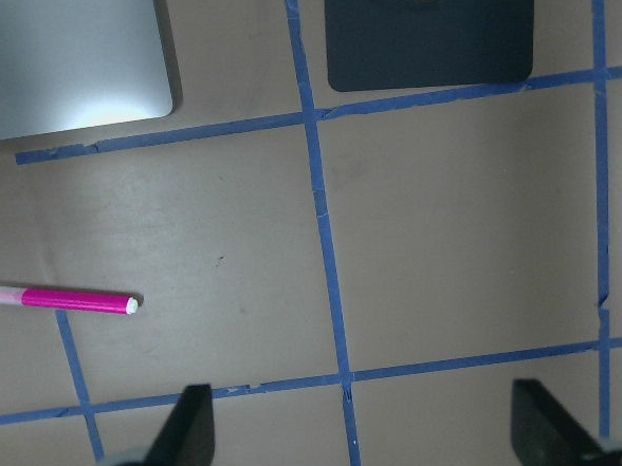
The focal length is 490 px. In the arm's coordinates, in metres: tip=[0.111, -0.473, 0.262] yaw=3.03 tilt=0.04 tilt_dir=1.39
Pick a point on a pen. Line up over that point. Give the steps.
Pen: pixel (61, 298)
Going straight down, the gripper lands at: (339, 238)
Error right in the image ≈ -0.243 m
Error up in the image ≈ -0.046 m
Image right, in the arm's axes = (cos(yaw), sin(yaw)) = (cos(3.03), sin(3.03)) = (-0.994, 0.111)
Image up, in the arm's axes = (-sin(yaw), cos(yaw)) = (-0.111, -0.994)
Move = error right * image right + error up * image up = -0.243 * (-0.994, 0.111) + (-0.046) * (-0.111, -0.994) = (0.247, 0.019) m
New position = tip + move = (0.111, -0.473) + (0.247, 0.019) = (0.358, -0.454) m
Length of the move = sqrt(0.247^2 + 0.019^2) = 0.248 m
Already lined up (within 0.02 m)? 0.248 >= 0.02, so no
